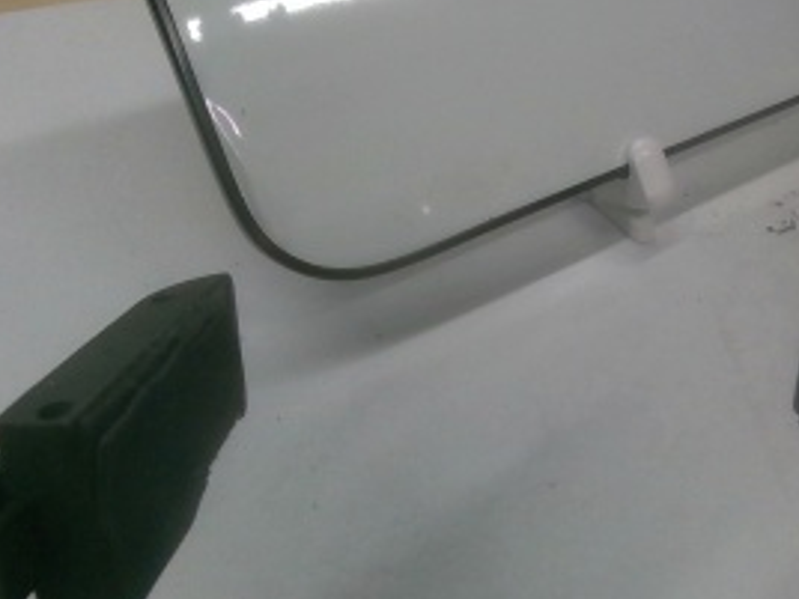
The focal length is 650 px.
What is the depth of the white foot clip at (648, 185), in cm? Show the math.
Physical size ≈ 2.5 cm
Endpoints: (617, 222), (666, 165)
Size in the image = √((666 - 617)² + (222 - 165)²) = 75 px
Distance = focal length × physical size / size in the image = 650 × 2.5 / 75 = 21.7 cm
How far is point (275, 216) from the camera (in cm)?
16.2
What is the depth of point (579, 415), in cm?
17.7
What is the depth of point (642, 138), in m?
0.209
